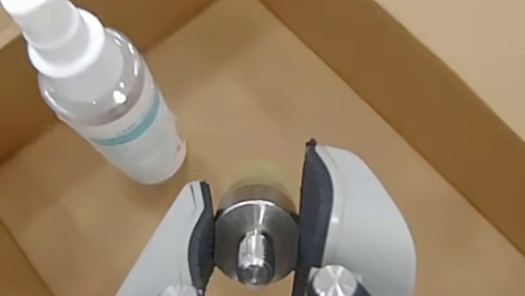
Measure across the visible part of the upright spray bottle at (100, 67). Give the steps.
Physical size ≈ 3.7 cm
Edges: (50, 108), (132, 43)
Size in pixels = √((132 − 50)² + (108 − 43)²) = 105 px
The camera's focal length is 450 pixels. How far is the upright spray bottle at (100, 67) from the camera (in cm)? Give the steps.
Depth = focal length × physical size / size in pixels = 450 × 3.7 / 105 = 15.9 cm
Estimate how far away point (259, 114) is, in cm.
25.8
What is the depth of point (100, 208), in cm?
24.7
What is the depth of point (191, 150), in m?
0.254
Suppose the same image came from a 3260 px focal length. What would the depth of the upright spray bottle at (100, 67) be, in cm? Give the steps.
Depth = focal length × physical size / size in pixels = 3260 × 3.7 / 105 = 114.9 cm
